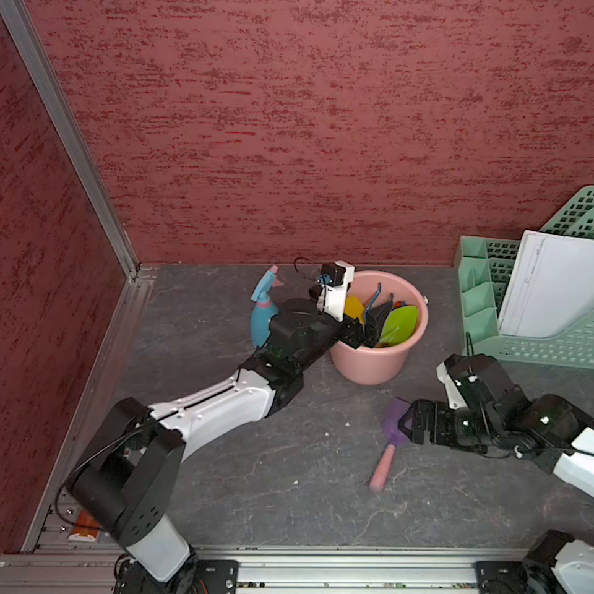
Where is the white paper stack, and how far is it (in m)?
(550, 275), 0.928 m
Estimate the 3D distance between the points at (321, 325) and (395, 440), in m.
0.34
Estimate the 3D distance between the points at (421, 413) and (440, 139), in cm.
60.8
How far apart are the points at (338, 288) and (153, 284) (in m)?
0.71
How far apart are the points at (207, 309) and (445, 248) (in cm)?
65.3
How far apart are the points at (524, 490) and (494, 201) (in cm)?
66.0
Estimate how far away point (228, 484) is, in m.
0.86
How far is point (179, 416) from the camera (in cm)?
50.4
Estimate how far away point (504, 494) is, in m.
0.86
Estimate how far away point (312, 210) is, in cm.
112.1
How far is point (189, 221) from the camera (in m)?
1.16
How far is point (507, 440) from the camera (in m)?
0.55
